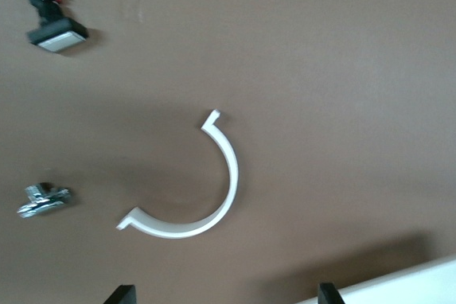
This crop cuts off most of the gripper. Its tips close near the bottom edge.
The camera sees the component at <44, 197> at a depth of thirty-eight centimetres.
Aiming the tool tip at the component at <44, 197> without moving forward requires twenty-five centimetres left and one centimetre up.
